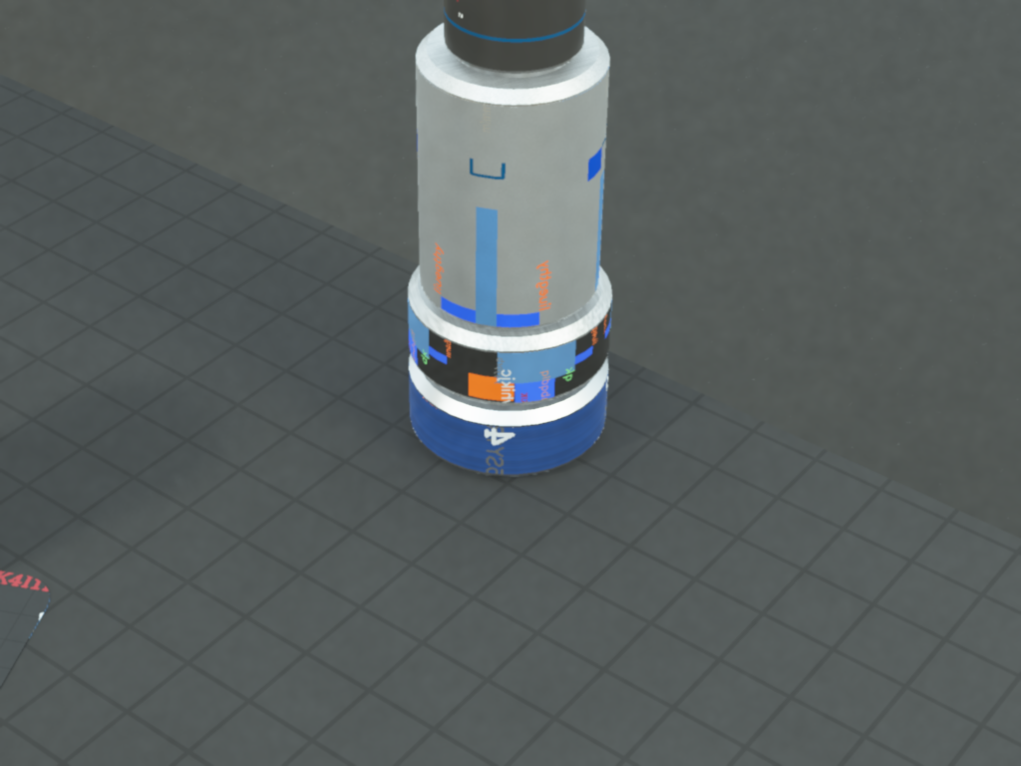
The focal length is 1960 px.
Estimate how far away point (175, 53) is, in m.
2.819
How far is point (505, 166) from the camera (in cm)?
73.6
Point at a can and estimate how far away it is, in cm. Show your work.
Position in the image: (510, 187)
Endpoints: (417, 175), (603, 180)
Size in the image = sqrt((603 - 417)**2 + (180 - 175)**2) = 186 px
Physical size ~ 7.2 cm
Depth = focal length * physical size / size in the image = 1960 * 7.2 / 186 = 75.9 cm
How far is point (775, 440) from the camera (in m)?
0.846
